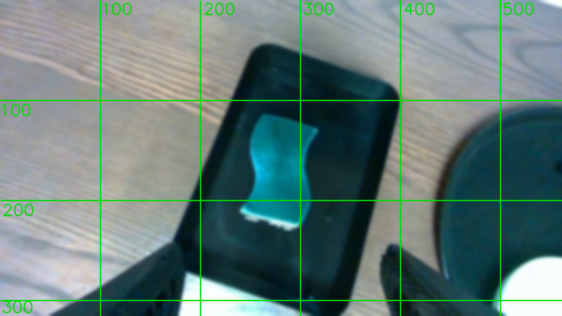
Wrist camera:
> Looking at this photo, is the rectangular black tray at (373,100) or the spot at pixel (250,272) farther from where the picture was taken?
The rectangular black tray at (373,100).
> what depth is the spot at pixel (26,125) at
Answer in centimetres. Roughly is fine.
34 centimetres.
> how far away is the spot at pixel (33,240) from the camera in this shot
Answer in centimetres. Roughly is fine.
31 centimetres.
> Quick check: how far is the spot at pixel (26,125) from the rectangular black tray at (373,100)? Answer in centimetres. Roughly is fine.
43 centimetres.
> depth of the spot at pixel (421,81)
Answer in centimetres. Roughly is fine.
38 centimetres.
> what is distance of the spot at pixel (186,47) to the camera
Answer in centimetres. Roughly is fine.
37 centimetres.
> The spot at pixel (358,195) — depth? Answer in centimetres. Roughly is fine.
34 centimetres.
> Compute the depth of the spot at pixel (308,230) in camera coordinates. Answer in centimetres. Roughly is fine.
33 centimetres.
